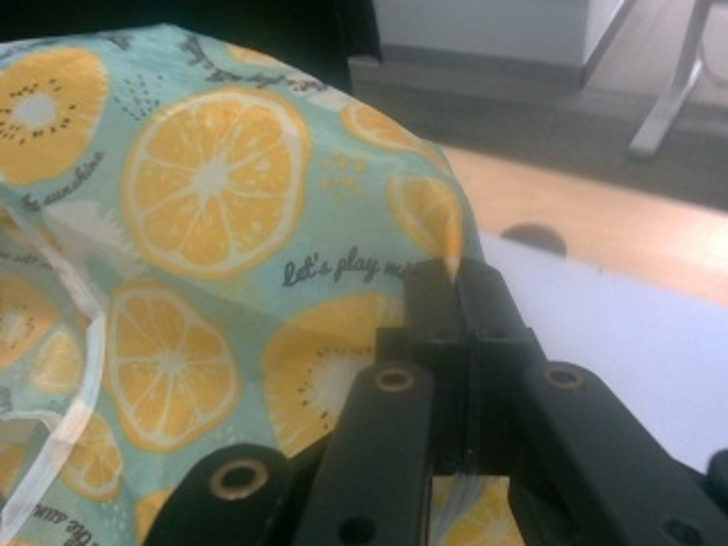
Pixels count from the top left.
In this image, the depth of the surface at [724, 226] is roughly 31.5cm.
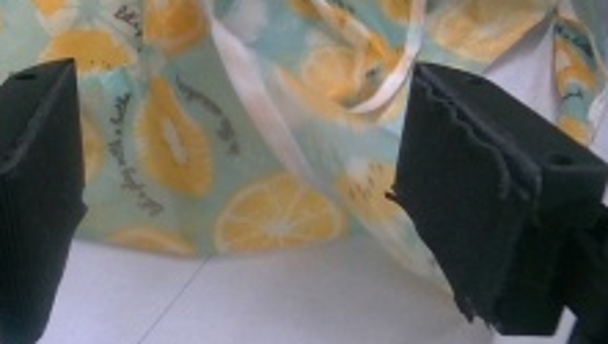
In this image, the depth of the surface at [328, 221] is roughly 23.7cm.
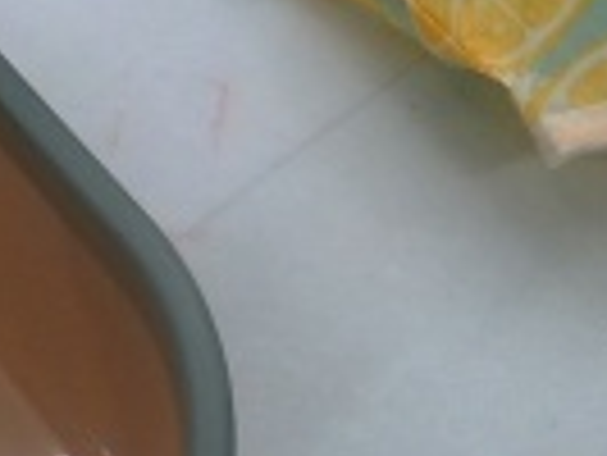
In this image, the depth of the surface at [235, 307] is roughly 20.1cm.
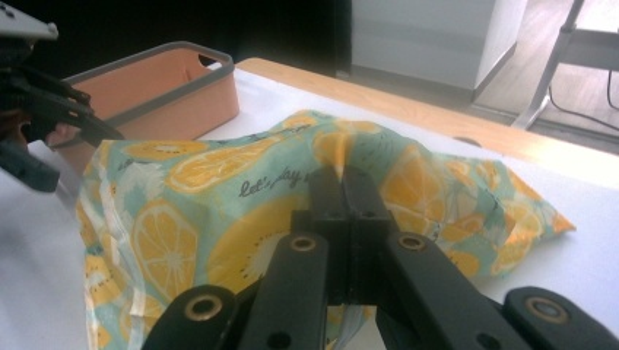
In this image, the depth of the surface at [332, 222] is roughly 7.9cm.
